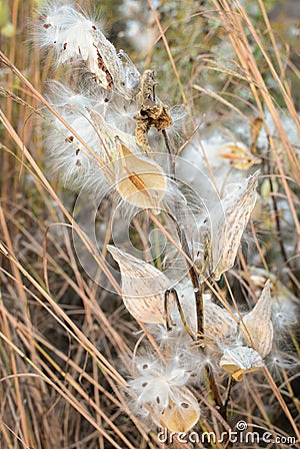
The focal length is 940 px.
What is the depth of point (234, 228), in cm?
76.7
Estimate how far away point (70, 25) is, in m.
0.765
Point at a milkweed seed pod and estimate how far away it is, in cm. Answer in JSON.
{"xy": [232, 225], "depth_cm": 76.7}
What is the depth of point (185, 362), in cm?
83.0
